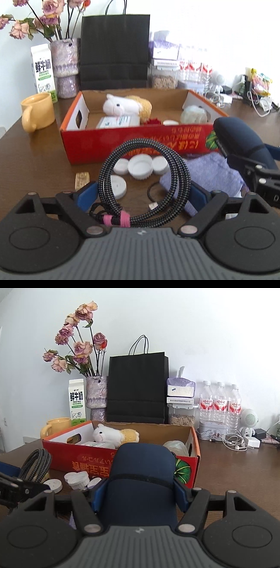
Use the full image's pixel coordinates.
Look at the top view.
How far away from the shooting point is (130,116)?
0.34 metres

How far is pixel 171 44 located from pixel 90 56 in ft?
0.98

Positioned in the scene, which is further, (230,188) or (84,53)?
(84,53)

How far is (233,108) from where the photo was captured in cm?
58.7

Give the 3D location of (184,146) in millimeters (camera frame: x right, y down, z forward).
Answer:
(84, 12, 294)

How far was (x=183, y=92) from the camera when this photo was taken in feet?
1.55

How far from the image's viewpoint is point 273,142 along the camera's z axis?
0.37 metres

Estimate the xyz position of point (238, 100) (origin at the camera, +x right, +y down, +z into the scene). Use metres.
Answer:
(0.504, -0.205, 0.695)

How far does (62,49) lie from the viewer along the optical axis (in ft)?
1.54

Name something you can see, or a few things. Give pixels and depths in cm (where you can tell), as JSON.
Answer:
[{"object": "desk", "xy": [25, 168], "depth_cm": 25.4}, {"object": "plush toy", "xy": [126, 105], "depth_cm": 35.1}, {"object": "coiled braided cable", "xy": [143, 179]}, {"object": "purple pouch", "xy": [212, 172], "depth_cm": 23.7}, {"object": "red box", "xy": [114, 138], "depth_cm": 25.4}]

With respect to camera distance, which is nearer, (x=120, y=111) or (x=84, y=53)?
(x=120, y=111)

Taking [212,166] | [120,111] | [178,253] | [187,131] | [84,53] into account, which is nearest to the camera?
[178,253]

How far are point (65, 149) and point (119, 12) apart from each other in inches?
23.89

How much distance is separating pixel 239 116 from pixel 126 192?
0.51 m

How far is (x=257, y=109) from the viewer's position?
0.61 metres

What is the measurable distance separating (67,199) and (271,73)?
3.897 ft

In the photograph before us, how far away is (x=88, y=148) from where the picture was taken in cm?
25.6

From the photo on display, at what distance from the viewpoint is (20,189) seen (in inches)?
8.31
